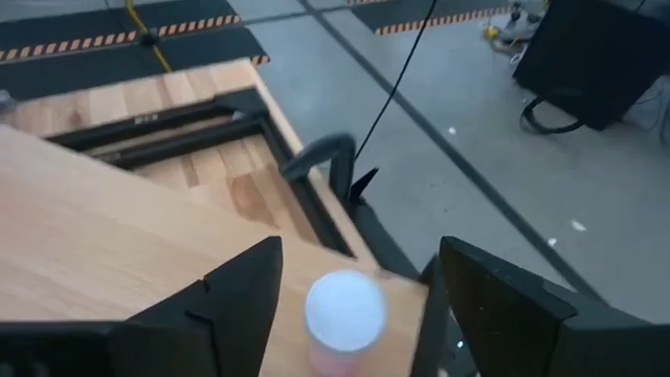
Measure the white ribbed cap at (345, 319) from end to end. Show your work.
Actual size ≈ 2.5 cm
Edges: (345, 270), (345, 352)
Apparent size = 352 - 270 = 82 px
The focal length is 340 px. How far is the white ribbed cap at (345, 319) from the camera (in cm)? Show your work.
Distance = focal length × actual size / apparent size = 340 × 2.5 / 82 = 10.4 cm
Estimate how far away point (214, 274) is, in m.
0.077
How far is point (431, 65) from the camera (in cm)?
212.2
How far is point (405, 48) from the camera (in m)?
2.230
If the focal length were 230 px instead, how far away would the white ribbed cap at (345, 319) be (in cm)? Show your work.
Distance = focal length × actual size / apparent size = 230 × 2.5 / 82 = 7.0 cm
